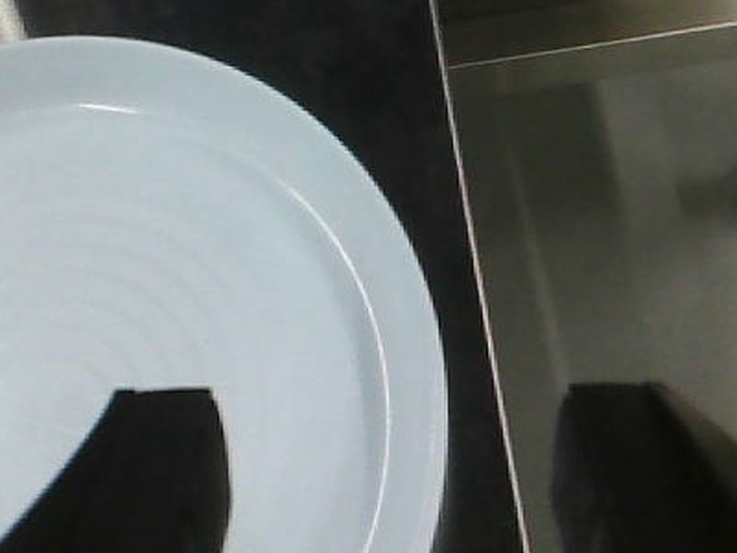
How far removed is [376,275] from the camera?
21.0cm

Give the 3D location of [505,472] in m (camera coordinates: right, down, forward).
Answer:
(0.031, 0.044, 0.210)

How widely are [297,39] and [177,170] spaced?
0.165 ft

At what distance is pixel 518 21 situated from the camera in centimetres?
70.0

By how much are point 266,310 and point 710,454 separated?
139 mm

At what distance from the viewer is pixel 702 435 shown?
9.8cm

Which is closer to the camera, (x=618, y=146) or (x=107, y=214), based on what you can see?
(x=107, y=214)

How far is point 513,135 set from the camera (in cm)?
114.7

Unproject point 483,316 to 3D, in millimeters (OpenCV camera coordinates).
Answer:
(27, 9, 217)

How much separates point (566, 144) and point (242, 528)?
3.249ft

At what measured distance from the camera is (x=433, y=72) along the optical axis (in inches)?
9.40

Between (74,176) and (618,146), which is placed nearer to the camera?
(74,176)

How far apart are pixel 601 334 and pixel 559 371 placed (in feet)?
0.214

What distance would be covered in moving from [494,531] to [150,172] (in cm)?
11.9

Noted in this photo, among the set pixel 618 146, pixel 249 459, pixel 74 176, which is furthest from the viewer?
pixel 618 146

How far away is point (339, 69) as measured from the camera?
0.242 m

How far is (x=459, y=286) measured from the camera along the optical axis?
0.219m

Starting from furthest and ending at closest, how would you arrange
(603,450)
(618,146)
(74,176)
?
(618,146), (74,176), (603,450)

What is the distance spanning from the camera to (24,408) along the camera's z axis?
0.718 ft

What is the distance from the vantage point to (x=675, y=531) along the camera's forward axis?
88 mm

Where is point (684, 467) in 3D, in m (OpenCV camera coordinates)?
(0.032, 0.019, 0.096)

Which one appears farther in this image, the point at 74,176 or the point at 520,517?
the point at 74,176

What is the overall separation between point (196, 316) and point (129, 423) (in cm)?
12.0
